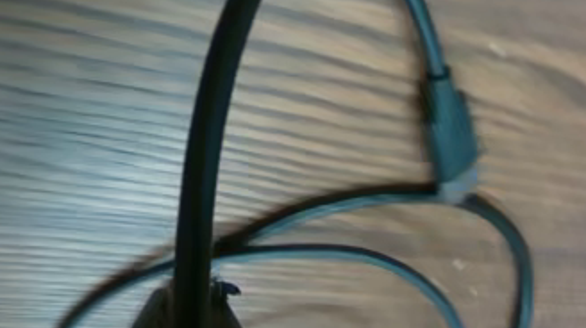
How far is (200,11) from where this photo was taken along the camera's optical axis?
131 mm

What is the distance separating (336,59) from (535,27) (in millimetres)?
56

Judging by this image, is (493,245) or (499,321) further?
(499,321)

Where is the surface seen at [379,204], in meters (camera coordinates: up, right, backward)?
(-0.012, 0.026, -0.190)

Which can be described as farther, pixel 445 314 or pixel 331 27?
pixel 445 314

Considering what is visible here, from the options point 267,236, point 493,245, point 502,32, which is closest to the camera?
point 502,32

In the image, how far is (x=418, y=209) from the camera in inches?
7.79

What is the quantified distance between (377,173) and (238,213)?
0.143ft

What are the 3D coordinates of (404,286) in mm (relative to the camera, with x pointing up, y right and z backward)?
(-43, 38, -221)

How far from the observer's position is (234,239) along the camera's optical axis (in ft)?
0.593

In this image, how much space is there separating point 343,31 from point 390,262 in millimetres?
94

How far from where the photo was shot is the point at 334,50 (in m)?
0.150

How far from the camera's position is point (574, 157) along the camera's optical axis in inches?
8.06

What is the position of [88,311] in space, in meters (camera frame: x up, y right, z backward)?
(-0.047, -0.065, -0.181)

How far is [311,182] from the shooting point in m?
0.176

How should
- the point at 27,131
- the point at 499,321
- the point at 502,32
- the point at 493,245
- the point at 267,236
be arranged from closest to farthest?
the point at 27,131 → the point at 502,32 → the point at 267,236 → the point at 493,245 → the point at 499,321

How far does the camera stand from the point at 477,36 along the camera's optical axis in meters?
0.161

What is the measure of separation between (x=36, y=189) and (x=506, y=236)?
159 mm

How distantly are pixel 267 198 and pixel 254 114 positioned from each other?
3.1 cm

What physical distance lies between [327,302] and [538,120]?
91mm

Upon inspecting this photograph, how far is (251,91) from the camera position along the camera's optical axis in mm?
149

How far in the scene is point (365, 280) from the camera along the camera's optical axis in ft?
0.698

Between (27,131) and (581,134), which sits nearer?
(27,131)
